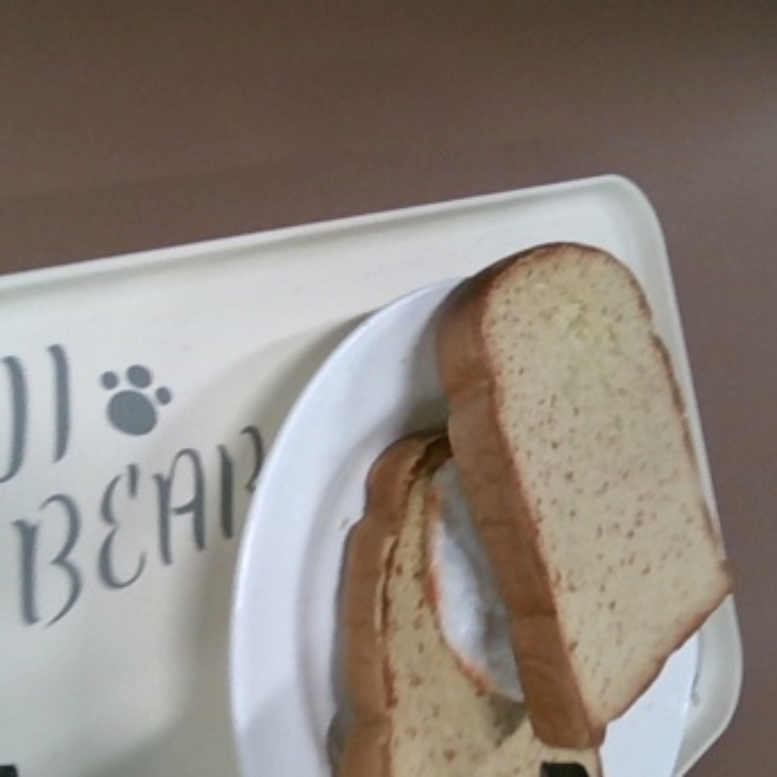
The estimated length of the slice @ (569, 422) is 5.5 in.
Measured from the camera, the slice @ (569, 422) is 10.5 in away.
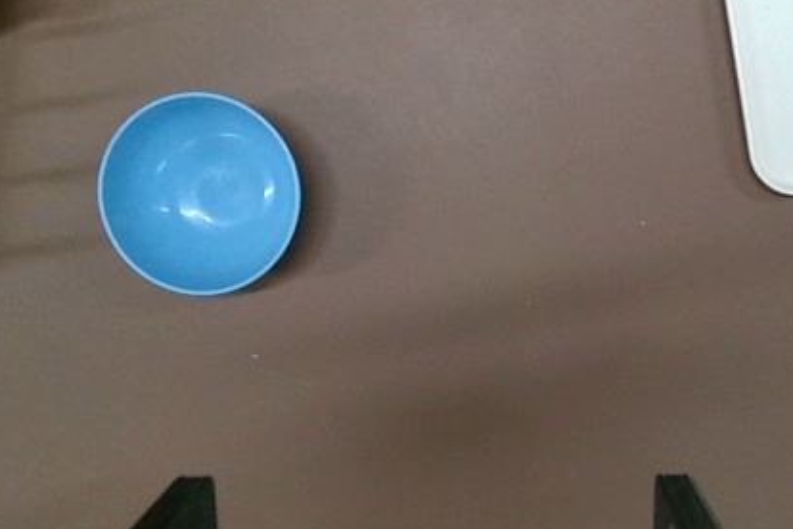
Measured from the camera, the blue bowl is 20.6 in away.
